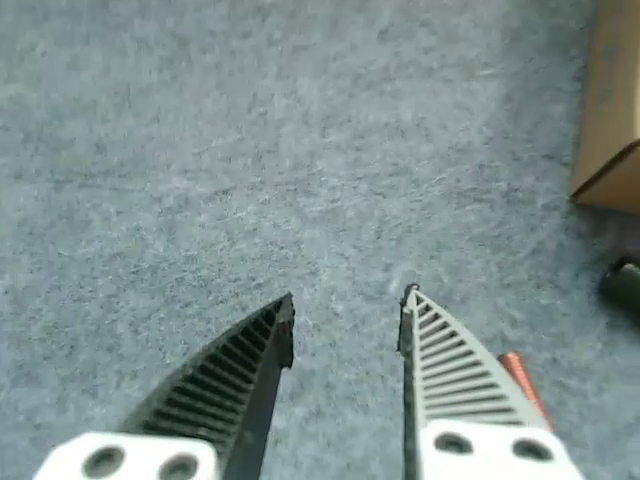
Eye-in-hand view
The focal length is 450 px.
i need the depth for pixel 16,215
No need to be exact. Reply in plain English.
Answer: Judging by eye, pixel 16,215 is 22 cm from the camera.
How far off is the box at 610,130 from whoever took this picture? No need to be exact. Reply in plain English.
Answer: The box at 610,130 is at a depth of 17 cm.
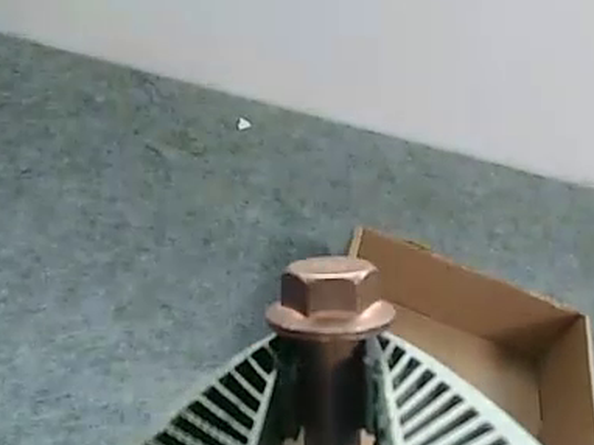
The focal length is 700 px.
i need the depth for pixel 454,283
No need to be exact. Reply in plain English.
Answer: Judging by eye, pixel 454,283 is 42 cm from the camera.
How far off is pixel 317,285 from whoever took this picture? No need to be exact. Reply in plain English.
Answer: Pixel 317,285 is at a depth of 12 cm.
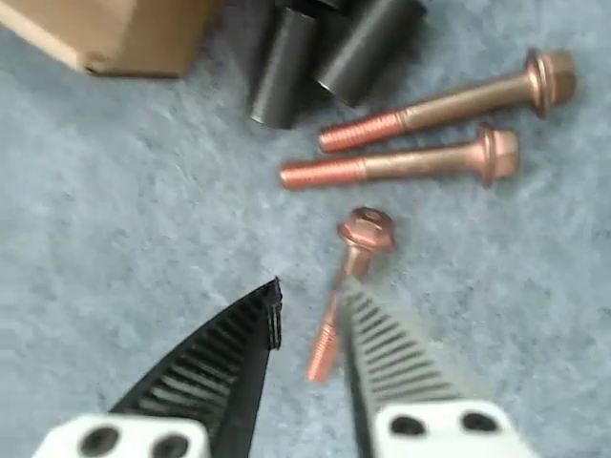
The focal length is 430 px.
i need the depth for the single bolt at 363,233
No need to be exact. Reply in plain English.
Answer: Judging by eye, the single bolt at 363,233 is 15 cm from the camera.
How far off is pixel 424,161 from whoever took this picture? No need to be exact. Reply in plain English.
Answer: Pixel 424,161 is at a depth of 14 cm.
